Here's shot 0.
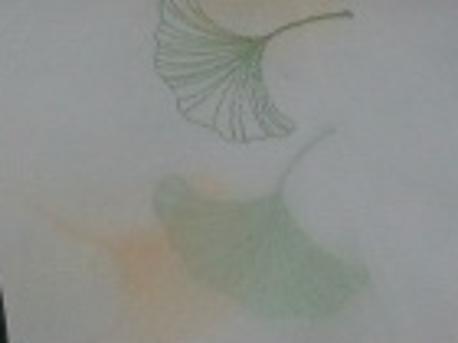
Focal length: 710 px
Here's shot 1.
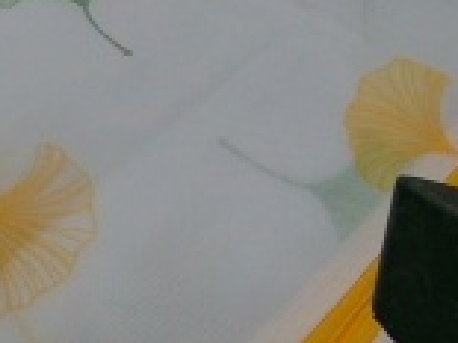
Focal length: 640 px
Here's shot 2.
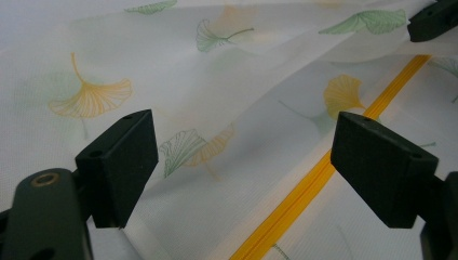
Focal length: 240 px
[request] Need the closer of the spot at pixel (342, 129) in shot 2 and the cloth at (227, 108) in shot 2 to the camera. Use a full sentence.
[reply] Between the spot at pixel (342, 129) in shot 2 and the cloth at (227, 108) in shot 2, the one more in the foreground is the spot at pixel (342, 129) in shot 2.
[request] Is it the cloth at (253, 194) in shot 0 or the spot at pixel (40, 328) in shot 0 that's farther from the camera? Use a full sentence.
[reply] Comparing how far the cloth at (253, 194) in shot 0 and the spot at pixel (40, 328) in shot 0 are from the camera, the farther is the cloth at (253, 194) in shot 0.
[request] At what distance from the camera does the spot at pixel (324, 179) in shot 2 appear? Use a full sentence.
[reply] From where the picture was taken, the spot at pixel (324, 179) in shot 2 is about 157 mm away.
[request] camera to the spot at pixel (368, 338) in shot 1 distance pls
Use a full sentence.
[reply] The depth of the spot at pixel (368, 338) in shot 1 is 165 mm.
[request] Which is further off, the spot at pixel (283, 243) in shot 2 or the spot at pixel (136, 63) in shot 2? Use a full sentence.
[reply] Given the spot at pixel (283, 243) in shot 2 and the spot at pixel (136, 63) in shot 2, the farther one from the lens is the spot at pixel (136, 63) in shot 2.
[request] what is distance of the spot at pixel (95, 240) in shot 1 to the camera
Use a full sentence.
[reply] The spot at pixel (95, 240) in shot 1 has a depth from the camera of 162 mm.
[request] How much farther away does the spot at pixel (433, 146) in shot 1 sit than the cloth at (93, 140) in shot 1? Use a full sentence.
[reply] Along the optical axis, the spot at pixel (433, 146) in shot 1 is offset behind the cloth at (93, 140) in shot 1 by 31 mm.
